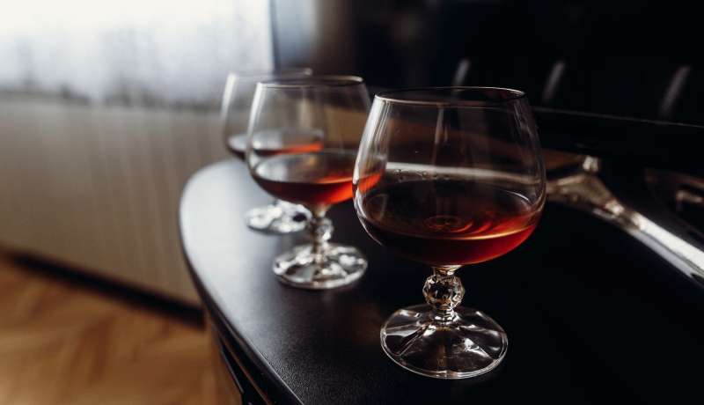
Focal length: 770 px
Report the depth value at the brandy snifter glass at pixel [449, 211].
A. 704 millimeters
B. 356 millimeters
B
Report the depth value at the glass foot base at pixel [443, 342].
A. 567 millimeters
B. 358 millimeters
B
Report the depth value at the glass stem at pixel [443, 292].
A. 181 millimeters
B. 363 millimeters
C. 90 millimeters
B
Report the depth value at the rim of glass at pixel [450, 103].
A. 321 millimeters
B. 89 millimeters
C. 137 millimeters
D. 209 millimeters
A
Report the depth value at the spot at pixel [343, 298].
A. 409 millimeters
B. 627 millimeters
A
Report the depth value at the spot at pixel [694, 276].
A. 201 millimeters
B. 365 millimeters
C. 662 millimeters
B
